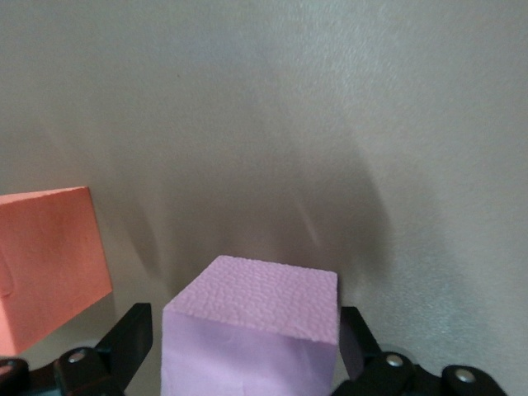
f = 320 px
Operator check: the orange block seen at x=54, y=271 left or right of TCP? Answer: left
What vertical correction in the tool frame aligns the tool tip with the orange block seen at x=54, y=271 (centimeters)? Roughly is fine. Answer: up by 3 cm
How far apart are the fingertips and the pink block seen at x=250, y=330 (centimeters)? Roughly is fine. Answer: 6 cm
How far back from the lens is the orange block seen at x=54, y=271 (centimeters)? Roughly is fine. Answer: 15 cm
